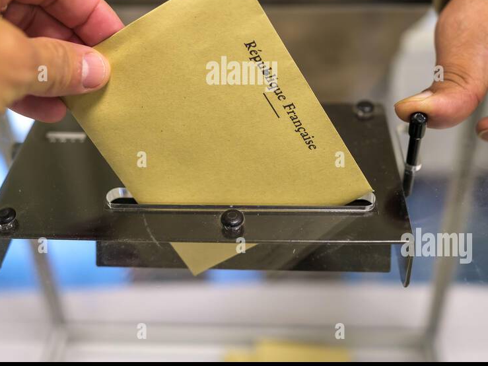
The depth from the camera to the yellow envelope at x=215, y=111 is 34.0 centimetres.
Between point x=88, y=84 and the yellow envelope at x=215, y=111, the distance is 5.7 centimetres.
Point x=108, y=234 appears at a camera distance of 36.7 centimetres.
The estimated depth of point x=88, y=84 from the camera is 33.2 centimetres.
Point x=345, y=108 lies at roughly 43.5 centimetres from the camera.
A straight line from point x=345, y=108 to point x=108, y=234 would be 15.3 centimetres long.
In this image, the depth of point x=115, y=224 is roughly 37.1 centimetres.
